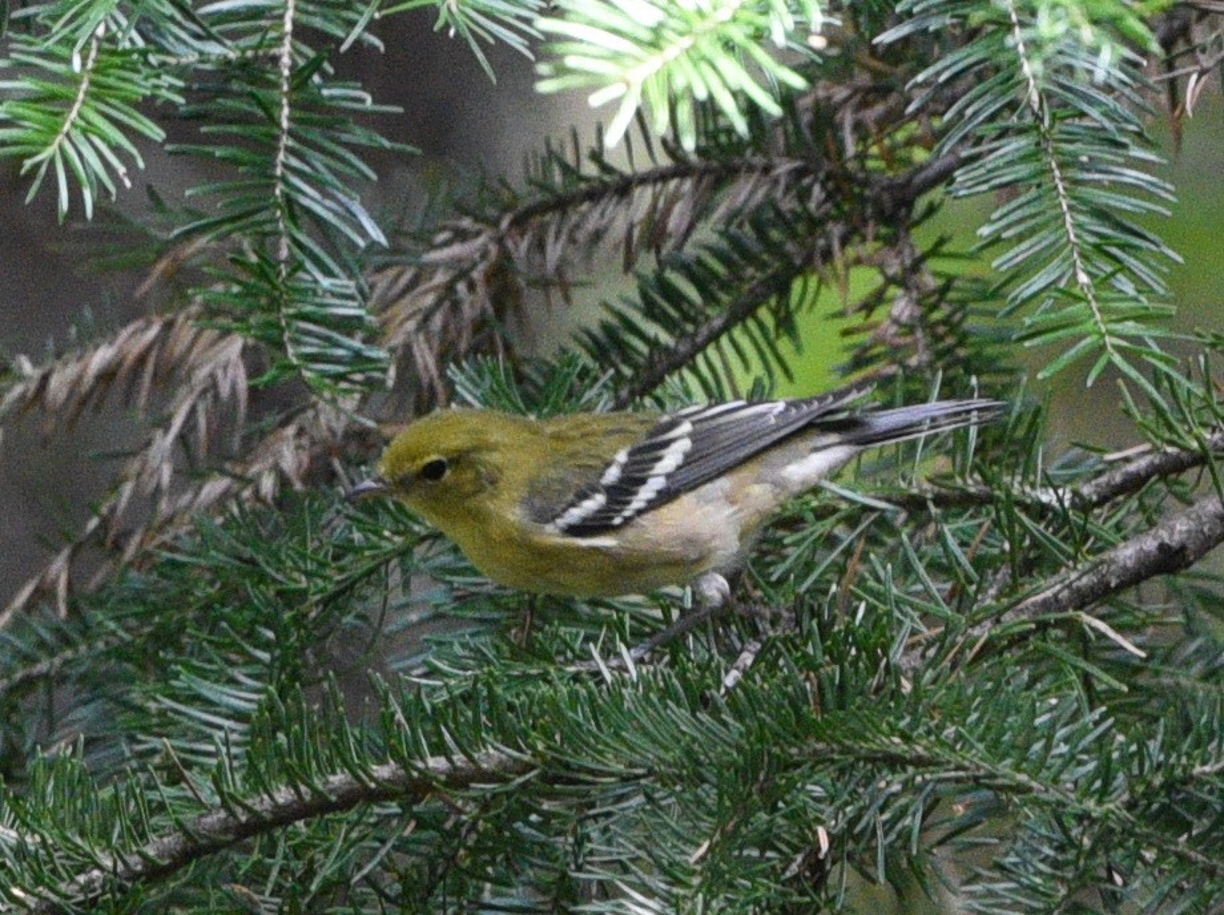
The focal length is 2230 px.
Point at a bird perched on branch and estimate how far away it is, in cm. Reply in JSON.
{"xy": [632, 487], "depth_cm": 47.4}
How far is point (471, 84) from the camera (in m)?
0.569
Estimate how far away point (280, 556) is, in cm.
38.8
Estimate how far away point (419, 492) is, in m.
0.433
